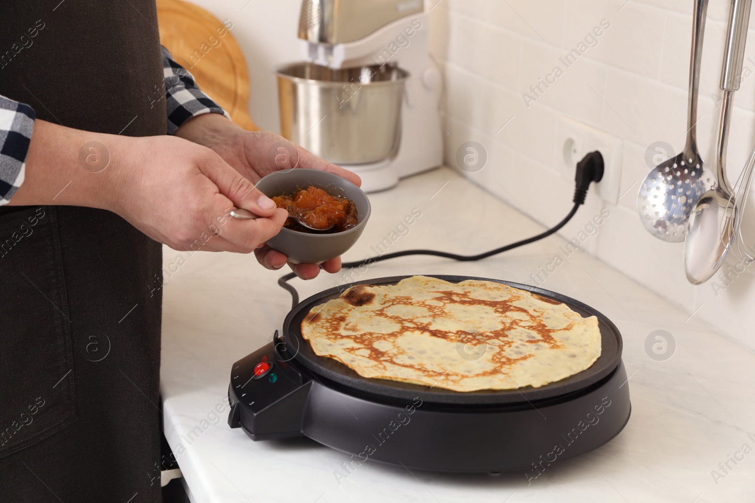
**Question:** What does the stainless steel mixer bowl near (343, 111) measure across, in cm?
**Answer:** 18.5

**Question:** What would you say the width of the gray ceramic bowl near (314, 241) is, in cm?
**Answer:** 10.7

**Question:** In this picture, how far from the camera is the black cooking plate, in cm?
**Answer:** 90.4

